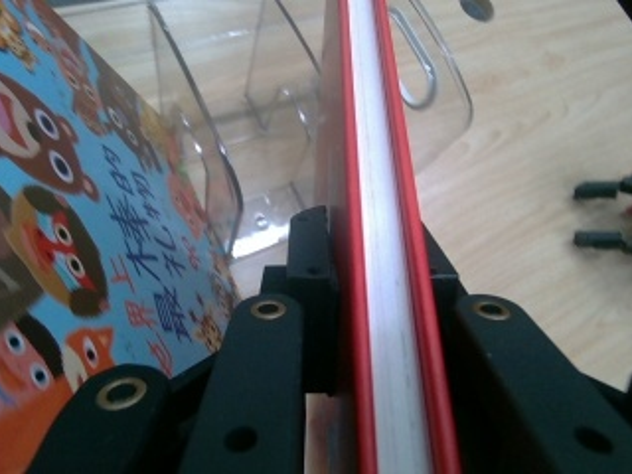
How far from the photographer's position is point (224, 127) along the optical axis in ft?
1.263

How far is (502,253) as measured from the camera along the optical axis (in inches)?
16.73

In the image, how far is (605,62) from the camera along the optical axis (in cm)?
56.8

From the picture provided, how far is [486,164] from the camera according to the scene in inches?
17.94

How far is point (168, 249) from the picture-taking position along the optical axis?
8.64 inches

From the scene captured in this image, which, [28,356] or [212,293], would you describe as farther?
[212,293]

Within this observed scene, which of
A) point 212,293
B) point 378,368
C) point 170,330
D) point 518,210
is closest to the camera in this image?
point 378,368

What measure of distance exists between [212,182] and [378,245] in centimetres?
23.5

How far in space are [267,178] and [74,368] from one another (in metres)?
0.286

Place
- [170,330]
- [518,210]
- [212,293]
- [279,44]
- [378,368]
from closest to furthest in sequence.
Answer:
1. [378,368]
2. [170,330]
3. [212,293]
4. [279,44]
5. [518,210]

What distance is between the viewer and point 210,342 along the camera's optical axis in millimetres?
216

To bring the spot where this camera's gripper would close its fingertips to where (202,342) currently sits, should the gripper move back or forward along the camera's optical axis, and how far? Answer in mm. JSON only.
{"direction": "forward", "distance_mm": 94}

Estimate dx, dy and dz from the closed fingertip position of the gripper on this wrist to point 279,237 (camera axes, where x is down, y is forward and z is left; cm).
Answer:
(-0.1, 25.4, 4.0)

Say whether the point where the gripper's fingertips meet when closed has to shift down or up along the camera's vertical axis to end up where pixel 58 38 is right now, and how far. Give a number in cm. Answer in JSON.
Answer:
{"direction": "up", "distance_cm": 9.7}

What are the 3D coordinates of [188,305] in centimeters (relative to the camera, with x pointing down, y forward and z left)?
(3.4, 21.2, 6.3)

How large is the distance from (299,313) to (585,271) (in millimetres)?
467

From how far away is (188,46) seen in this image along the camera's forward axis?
306 mm

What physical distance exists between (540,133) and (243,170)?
346 millimetres

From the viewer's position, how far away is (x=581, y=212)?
0.471m

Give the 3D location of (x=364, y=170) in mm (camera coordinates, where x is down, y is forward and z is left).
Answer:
(-13, 87, -10)

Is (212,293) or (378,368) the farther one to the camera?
(212,293)

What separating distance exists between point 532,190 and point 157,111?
1.256 ft

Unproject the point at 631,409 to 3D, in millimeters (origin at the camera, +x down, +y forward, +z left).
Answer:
(25, 61, -45)

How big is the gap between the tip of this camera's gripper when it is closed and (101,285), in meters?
0.085

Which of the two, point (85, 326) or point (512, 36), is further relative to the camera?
point (512, 36)

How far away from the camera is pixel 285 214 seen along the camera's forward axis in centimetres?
37.5

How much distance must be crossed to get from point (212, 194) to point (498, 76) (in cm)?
38.3
